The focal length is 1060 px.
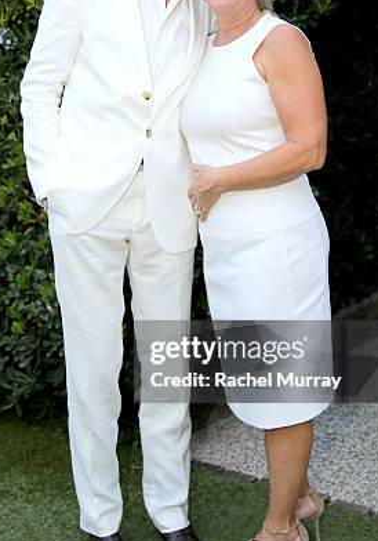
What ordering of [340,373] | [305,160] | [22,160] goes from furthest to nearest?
[340,373] → [22,160] → [305,160]

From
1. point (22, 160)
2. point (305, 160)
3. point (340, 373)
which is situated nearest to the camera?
point (305, 160)

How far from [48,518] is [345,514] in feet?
3.13

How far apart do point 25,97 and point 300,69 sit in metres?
0.80

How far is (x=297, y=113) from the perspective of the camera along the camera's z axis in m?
2.63

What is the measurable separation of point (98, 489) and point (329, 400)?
0.74m

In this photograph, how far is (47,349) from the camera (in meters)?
4.03

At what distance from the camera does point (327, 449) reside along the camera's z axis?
3.94 metres

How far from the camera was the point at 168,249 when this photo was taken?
2928 millimetres

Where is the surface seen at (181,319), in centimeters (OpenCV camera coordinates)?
(-2, 14, 308)

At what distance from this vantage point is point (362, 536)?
3280 millimetres

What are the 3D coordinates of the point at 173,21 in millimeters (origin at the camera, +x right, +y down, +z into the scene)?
(-43, -675, 2850)

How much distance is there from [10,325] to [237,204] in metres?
1.65

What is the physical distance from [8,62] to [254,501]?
70.2 inches

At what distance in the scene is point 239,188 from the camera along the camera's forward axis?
274 centimetres

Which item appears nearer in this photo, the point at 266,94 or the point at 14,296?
the point at 266,94

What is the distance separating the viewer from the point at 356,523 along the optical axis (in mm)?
3365

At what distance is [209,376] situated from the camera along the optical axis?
13.9ft

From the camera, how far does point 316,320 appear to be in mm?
2821

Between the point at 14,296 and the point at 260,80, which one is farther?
the point at 14,296

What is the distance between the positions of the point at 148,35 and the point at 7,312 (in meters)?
1.62

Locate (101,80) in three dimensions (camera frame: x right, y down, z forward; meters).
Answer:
(-0.23, -0.51, 2.81)

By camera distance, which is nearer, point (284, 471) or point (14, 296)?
point (284, 471)
